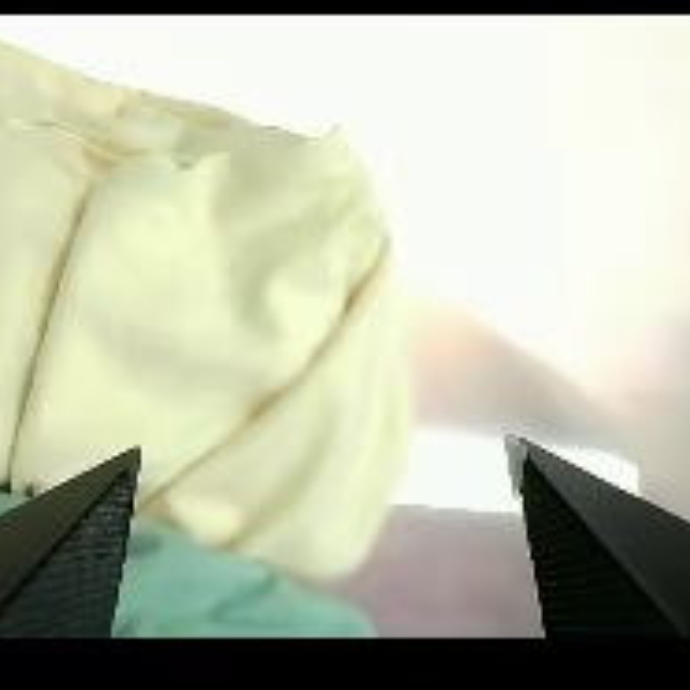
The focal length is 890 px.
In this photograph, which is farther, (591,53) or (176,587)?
(591,53)

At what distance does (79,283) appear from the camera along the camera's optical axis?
1.091 ft

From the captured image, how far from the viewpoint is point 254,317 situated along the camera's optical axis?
34.2 centimetres

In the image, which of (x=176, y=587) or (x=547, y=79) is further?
(x=547, y=79)

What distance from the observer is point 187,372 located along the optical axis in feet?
1.096

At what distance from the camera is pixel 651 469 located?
40.0cm

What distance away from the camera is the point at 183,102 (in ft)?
1.215

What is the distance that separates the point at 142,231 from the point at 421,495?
153 mm

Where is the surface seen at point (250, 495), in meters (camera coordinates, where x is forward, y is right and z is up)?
(0.332, -0.035, -0.056)

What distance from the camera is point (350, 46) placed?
40.3cm

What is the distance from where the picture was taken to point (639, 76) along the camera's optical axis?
17.63 inches

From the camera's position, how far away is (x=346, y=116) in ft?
1.293

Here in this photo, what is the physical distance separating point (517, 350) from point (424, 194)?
8.0 centimetres

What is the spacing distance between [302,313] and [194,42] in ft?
0.432

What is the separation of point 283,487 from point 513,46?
0.242 meters

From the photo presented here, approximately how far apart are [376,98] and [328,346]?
12.3 centimetres

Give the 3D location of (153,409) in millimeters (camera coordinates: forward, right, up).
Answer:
(333, -72, -24)

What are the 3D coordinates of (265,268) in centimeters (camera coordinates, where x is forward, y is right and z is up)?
(34.7, -3.1, 3.0)

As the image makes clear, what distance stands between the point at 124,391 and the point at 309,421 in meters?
0.071

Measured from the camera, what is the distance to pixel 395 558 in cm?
35.6
